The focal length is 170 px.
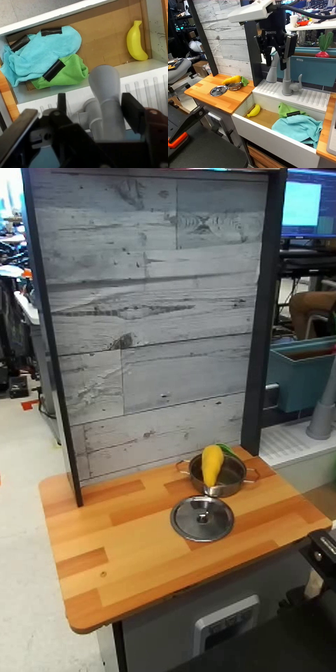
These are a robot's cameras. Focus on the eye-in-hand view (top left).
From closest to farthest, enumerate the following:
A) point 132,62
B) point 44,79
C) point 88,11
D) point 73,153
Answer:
point 73,153, point 44,79, point 88,11, point 132,62

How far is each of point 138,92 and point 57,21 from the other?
0.780ft

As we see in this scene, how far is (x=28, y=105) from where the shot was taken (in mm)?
356

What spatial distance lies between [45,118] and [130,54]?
1.138 feet

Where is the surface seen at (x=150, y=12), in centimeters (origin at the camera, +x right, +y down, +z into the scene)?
(13.6, -14.9, 37.0)

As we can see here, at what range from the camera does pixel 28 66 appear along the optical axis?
355mm

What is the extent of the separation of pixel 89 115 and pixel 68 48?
15.4 centimetres

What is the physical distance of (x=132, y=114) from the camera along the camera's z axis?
14.8 centimetres

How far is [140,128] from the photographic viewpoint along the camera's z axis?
0.136 m

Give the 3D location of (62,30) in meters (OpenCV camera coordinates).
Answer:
(-0.049, -0.122, 0.389)

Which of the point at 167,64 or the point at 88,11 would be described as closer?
the point at 167,64

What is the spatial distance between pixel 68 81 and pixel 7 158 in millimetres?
286

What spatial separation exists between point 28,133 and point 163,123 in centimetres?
8.2

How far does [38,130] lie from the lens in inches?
4.32

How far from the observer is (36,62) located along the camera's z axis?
354 mm

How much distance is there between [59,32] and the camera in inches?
15.31

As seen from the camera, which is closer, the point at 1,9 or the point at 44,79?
the point at 44,79

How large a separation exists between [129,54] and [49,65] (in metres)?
0.208

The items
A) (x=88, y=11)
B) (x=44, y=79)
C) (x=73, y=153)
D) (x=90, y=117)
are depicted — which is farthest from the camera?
(x=88, y=11)

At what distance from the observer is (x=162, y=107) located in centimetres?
37.2

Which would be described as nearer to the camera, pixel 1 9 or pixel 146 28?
pixel 146 28

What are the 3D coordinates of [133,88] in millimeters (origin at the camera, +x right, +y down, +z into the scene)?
(100, 9, 358)

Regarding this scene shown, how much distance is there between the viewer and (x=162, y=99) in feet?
1.202
